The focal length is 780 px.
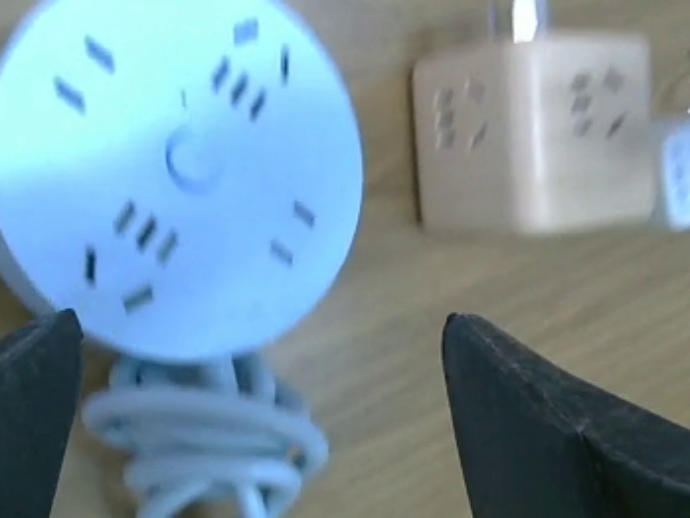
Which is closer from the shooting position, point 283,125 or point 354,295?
point 283,125

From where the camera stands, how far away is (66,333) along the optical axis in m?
0.139

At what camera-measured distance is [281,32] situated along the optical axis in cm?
20.5

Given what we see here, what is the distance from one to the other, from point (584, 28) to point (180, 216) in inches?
7.76

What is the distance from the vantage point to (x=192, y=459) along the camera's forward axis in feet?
0.617

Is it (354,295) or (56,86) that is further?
(354,295)

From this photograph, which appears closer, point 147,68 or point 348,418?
point 147,68

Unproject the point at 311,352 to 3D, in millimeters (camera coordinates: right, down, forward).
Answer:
(-11, 30, 250)

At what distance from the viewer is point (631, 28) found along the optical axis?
0.323m

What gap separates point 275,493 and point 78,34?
0.127 meters

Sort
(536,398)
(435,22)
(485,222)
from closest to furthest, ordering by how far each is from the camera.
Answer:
(536,398)
(485,222)
(435,22)

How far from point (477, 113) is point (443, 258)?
0.199 ft

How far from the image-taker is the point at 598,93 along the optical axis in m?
0.230

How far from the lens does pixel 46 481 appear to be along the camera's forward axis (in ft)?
0.418

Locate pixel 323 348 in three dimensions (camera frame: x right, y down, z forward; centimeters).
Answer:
(-0.7, 2.9, 25.2)

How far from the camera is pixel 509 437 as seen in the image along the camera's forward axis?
11.1 centimetres

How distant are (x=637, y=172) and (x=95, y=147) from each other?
0.526 feet

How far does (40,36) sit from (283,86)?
63 mm

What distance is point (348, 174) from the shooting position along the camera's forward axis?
214 millimetres

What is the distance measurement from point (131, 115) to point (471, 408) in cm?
10.6

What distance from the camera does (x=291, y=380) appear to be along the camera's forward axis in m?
0.246

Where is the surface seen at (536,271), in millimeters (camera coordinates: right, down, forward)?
(73, 5, 301)

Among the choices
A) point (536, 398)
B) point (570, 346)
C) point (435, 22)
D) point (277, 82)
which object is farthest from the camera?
point (570, 346)
